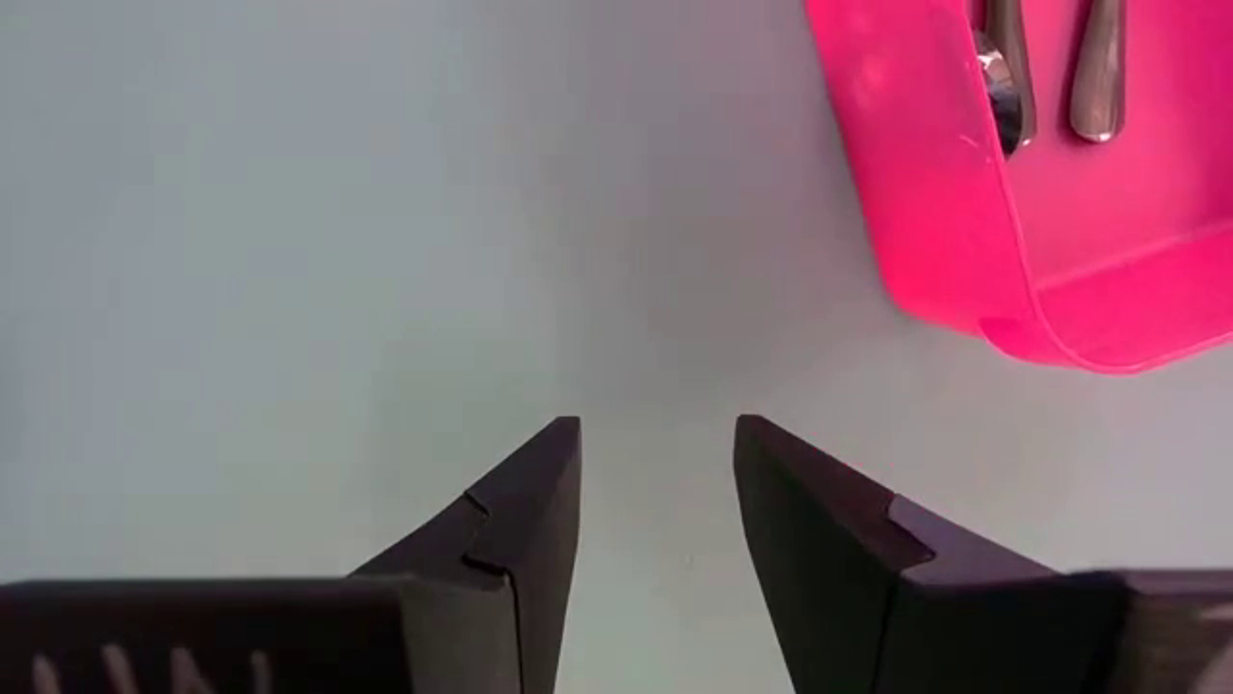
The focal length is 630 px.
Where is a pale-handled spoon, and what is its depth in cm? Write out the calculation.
Location: (1099, 93)
Edges: (1075, 71), (1124, 71)
Apparent size = 1124 - 1075 = 49 px
Physical size ≈ 1.4 cm
Depth = focal length · physical size / apparent size = 630 · 1.4 / 49 = 18.0 cm
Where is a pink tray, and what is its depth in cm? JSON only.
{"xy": [1054, 249], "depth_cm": 19.5}
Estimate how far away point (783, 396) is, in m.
0.191
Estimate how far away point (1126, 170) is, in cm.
19.6
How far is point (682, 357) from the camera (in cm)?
18.8
